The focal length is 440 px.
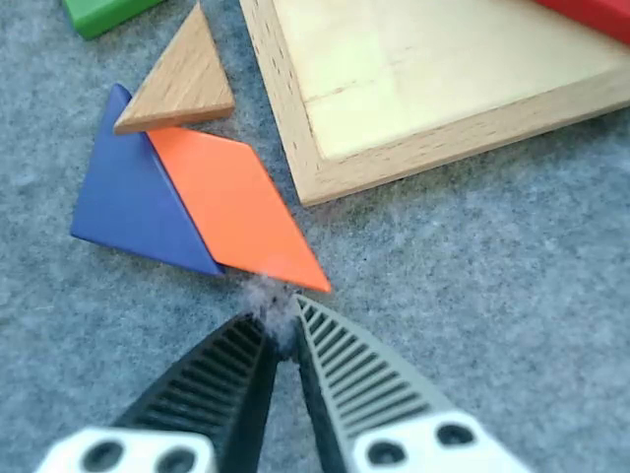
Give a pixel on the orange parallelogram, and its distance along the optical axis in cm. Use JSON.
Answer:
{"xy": [231, 207], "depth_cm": 12.7}

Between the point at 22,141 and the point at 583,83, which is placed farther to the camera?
the point at 22,141

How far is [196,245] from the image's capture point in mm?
127

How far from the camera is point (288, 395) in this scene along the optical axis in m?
0.13

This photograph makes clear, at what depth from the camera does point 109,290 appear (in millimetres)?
139

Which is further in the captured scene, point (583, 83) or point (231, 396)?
point (583, 83)

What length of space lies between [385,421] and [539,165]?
0.09m

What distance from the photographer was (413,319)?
5.12 inches

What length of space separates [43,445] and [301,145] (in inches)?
4.81

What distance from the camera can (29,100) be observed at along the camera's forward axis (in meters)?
0.14

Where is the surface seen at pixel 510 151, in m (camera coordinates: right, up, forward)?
(0.057, 0.025, 0.130)

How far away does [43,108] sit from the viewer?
0.473 feet

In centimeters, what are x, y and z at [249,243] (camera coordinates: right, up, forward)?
(-1.9, -0.2, 12.6)

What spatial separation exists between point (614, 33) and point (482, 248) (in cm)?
7.1

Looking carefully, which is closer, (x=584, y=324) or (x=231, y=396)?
(x=231, y=396)

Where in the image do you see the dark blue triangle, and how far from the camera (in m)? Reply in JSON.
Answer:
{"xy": [133, 202], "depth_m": 0.129}

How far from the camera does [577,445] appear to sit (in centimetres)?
12.4

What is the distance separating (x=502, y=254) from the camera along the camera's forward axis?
0.422 feet

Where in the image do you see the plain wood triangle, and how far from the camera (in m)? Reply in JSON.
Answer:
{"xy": [182, 79], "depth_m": 0.126}

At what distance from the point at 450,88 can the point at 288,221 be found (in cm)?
6.1
